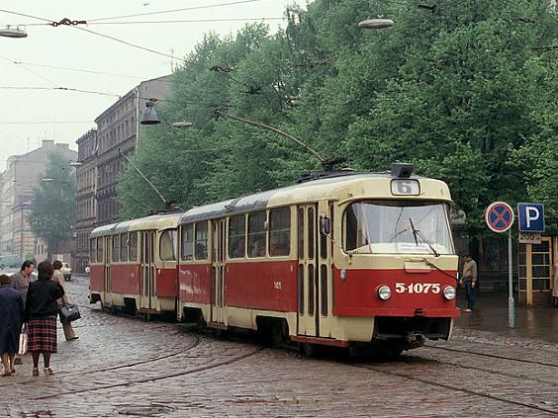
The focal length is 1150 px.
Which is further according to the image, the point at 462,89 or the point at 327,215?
the point at 462,89

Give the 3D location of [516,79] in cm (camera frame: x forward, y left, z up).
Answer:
(3570, -747, 407)

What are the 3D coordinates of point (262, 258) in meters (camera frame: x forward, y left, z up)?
(20.17, 0.29, -0.87)

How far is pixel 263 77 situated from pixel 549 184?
2637 centimetres

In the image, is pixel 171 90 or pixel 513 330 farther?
pixel 171 90

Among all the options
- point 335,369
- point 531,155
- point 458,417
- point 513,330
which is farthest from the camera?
point 531,155

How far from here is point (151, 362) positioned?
60.4 ft

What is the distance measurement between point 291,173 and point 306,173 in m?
22.6

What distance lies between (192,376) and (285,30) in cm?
3831

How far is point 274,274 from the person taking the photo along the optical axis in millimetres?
19468

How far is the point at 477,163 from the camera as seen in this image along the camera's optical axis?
3621 cm

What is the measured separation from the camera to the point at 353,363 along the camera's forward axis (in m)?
17.3

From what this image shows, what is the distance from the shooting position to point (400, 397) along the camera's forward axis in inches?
491

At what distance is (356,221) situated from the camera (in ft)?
56.2

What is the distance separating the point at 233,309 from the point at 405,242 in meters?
5.82

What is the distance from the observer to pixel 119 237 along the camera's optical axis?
1372 inches

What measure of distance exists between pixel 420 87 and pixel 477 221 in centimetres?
475

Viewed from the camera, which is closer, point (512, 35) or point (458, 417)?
point (458, 417)

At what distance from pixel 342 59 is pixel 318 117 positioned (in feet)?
11.3

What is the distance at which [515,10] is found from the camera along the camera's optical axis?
37.1 meters

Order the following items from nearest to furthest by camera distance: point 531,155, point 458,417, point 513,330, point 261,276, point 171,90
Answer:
point 458,417, point 261,276, point 513,330, point 531,155, point 171,90

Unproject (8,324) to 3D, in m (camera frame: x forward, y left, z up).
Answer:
(16.07, 3.76, -1.61)

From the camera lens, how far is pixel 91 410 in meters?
11.9
